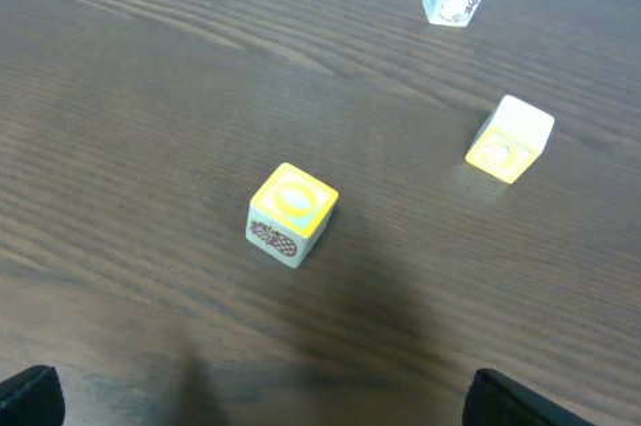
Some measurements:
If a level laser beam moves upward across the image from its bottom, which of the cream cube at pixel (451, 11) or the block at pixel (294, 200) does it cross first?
the block
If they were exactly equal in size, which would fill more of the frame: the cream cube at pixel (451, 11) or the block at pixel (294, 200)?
the block
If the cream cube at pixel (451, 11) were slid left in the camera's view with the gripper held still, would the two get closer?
yes
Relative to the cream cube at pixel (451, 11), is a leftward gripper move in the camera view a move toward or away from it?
away from
